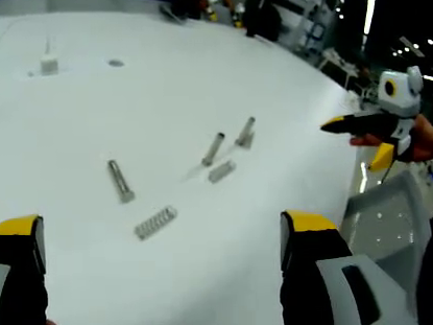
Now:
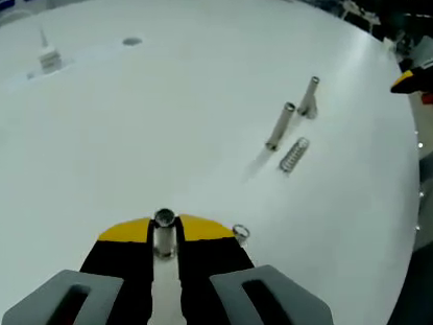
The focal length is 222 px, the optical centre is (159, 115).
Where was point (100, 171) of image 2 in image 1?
[81, 157]
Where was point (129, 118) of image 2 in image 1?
[106, 124]
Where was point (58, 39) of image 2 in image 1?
[55, 46]
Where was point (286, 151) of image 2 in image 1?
[215, 167]
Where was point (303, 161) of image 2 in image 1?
[228, 177]
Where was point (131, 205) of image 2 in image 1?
[100, 182]
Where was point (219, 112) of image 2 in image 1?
[172, 131]
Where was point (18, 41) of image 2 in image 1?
[18, 38]
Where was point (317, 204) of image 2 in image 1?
[234, 207]
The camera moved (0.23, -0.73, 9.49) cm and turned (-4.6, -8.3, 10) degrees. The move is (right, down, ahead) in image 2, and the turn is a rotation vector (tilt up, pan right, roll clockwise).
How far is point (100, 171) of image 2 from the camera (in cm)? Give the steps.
Same point in image 1: (81, 157)
Lens distortion: too large to triangulate
Estimated depth: about 20.1 cm
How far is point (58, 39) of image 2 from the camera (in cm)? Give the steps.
Same point in image 1: (55, 46)
Lens distortion: too large to triangulate
Estimated depth: about 47.2 cm
